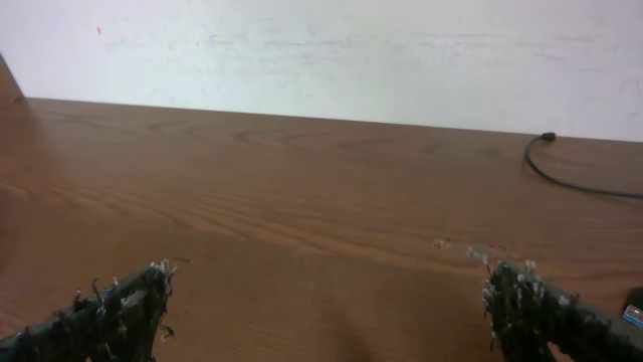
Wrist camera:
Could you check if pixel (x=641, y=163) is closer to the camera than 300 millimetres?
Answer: no
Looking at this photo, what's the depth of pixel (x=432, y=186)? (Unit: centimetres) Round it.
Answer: 43 centimetres
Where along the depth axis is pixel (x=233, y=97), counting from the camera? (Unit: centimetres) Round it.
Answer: 67 centimetres
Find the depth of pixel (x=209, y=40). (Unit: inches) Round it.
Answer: 24 inches
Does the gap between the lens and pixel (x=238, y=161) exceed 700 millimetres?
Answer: no
